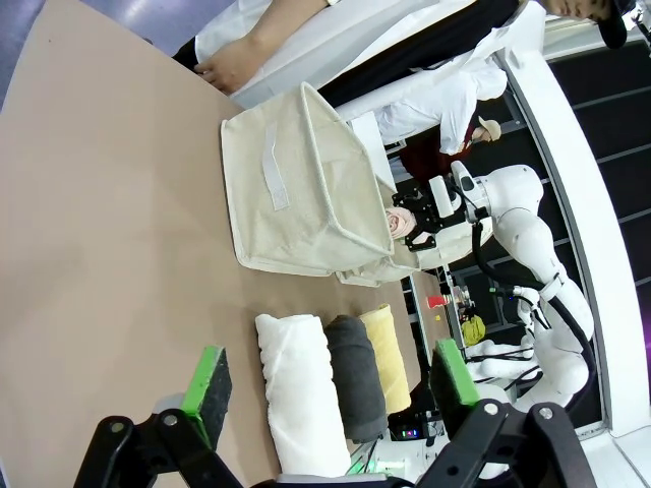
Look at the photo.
Less than 20 centimetres from the camera: is that where the surface at (257, 277) is? Answer yes or no.
no
Which of these two is further from the camera: the surface at (476, 285), the surface at (33, 155)?
the surface at (476, 285)
What's farther from the viewpoint: the surface at (95, 233) or the surface at (352, 184)?
the surface at (352, 184)
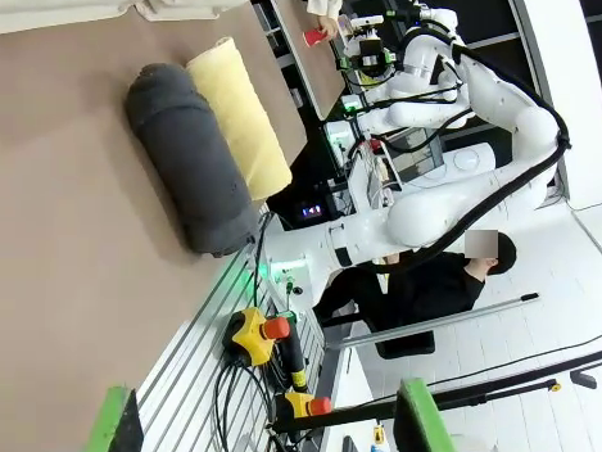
Less than 40 centimetres from the camera: is that where the surface at (22, 289) is? Answer yes or no.
yes
Which of these two is further from the camera: the surface at (597, 267), the surface at (229, 102)?
the surface at (597, 267)
What's farther from the viewpoint: the surface at (566, 181) or the surface at (185, 423)?
the surface at (566, 181)
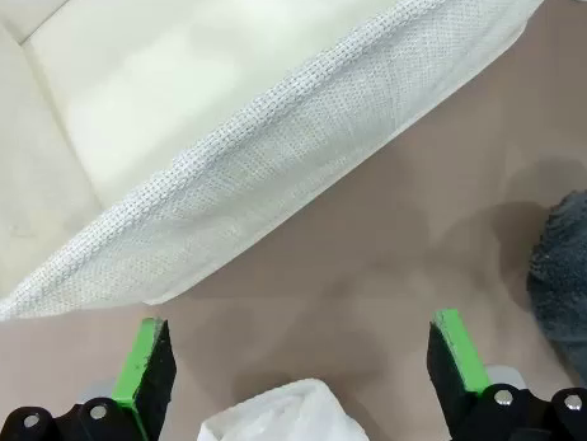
Less than 20 centimetres from the camera: is that where the surface at (17, 64) is? Answer yes or no.
no
Which of these two is further from the camera: the surface at (383, 324), the surface at (546, 280)?
the surface at (383, 324)
What's farther from the viewpoint: the surface at (317, 323) or the surface at (146, 373)?
the surface at (317, 323)
